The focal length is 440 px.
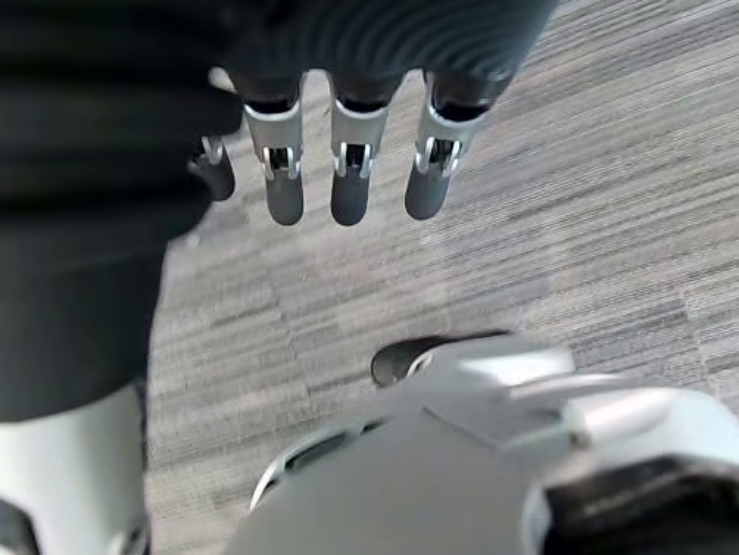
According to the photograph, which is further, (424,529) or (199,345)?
(199,345)

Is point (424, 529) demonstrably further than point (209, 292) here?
No

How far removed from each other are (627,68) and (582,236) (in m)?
0.203

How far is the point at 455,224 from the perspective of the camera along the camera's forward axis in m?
0.591

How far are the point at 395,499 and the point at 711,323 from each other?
60.4cm

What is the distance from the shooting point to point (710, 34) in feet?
1.939

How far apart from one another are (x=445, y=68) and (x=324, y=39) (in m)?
0.024

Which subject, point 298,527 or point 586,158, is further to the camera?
point 586,158

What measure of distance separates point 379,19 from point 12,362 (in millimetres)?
67

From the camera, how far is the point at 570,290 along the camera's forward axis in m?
0.579

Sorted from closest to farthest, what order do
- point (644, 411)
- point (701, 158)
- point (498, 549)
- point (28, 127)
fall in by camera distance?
1. point (28, 127)
2. point (498, 549)
3. point (644, 411)
4. point (701, 158)

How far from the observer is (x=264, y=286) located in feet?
1.986

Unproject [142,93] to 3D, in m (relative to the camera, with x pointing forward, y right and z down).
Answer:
(0.048, -0.024, -0.020)

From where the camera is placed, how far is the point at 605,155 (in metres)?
0.586

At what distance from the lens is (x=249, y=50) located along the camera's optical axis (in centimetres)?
6.7

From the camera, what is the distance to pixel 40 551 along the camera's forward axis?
0.055 meters

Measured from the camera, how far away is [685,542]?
0.326 feet

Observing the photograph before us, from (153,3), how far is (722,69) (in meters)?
0.724

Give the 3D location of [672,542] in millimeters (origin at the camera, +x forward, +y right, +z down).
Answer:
(100, 67, 59)

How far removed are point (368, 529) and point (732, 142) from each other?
67.0cm

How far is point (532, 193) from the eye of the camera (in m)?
0.587

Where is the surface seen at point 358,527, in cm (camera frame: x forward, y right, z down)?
(10.4, -0.3, 6.2)

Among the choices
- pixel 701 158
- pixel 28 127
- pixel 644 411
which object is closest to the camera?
pixel 28 127
